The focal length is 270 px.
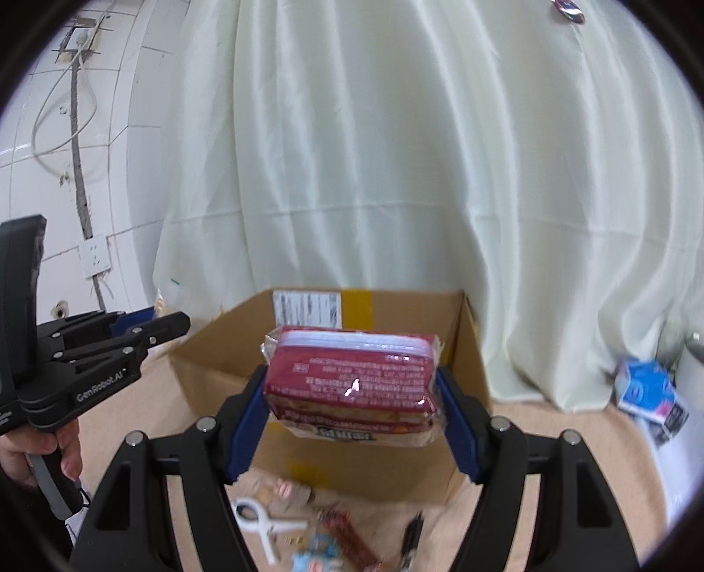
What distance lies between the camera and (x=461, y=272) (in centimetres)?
35.6

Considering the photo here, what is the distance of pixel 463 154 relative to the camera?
0.262 metres

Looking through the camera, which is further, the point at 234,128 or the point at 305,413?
the point at 234,128

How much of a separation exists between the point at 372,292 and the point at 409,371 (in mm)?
330

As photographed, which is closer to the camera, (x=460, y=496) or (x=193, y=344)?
(x=460, y=496)

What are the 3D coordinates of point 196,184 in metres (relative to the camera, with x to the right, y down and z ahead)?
(-0.262, -0.193, 0.367)

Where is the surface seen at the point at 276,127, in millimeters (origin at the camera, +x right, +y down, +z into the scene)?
(-122, -271, 351)

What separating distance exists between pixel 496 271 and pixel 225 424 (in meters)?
0.325

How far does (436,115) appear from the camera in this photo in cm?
26.3

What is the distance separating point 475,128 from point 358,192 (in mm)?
204

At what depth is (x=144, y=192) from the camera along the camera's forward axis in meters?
0.450

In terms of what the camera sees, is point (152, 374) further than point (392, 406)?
Yes

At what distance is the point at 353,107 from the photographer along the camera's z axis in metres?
0.344

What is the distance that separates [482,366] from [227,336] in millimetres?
342

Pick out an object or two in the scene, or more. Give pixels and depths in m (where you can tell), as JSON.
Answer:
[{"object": "blue tissue pack", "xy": [647, 391]}, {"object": "red sachet", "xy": [347, 537]}, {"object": "box", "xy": [220, 352], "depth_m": 0.355}, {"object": "white clip", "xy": [259, 523]}, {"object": "black pen", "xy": [411, 537]}, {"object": "pink pig toy", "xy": [286, 488], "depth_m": 0.244}]

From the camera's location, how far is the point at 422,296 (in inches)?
15.81

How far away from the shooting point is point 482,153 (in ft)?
0.843

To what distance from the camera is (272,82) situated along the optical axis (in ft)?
1.018
